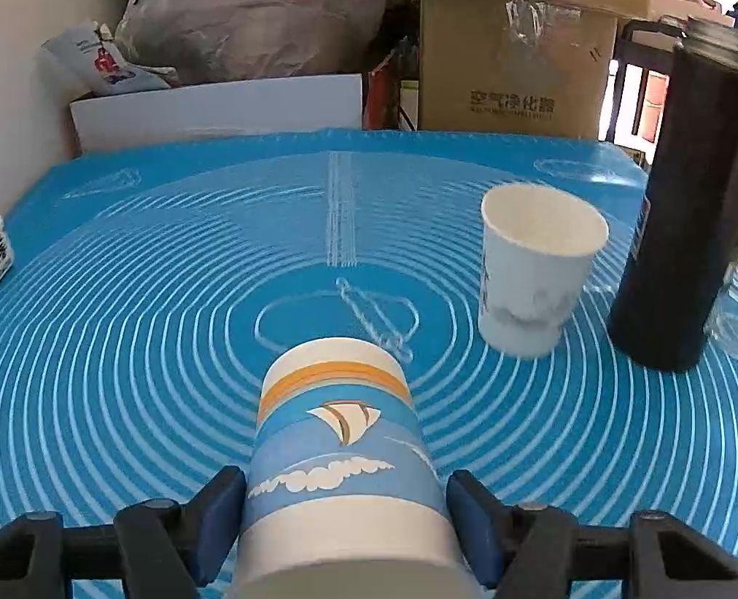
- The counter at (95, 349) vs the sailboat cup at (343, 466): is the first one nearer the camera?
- No.
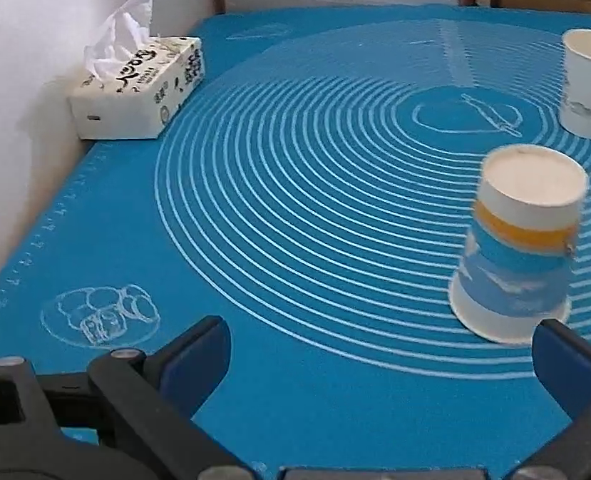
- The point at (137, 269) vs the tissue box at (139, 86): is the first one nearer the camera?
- Yes.
